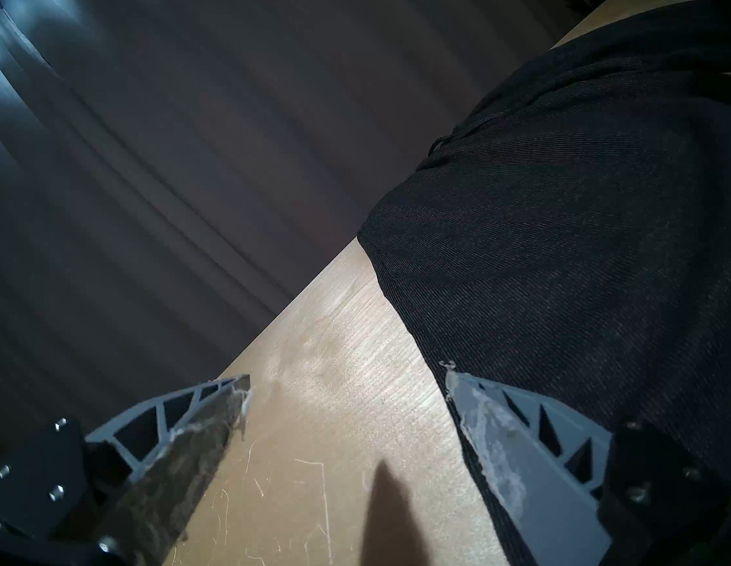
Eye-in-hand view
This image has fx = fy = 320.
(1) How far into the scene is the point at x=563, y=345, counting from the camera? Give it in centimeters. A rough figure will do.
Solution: 11 cm
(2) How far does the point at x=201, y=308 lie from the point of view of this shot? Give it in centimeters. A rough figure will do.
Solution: 109 cm
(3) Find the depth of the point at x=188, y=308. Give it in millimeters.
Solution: 1084 mm
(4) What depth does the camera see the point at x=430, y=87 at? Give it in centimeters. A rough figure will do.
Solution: 105 cm
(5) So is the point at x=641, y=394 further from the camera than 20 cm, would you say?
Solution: No
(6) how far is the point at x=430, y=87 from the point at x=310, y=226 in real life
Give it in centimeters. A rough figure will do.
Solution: 64 cm
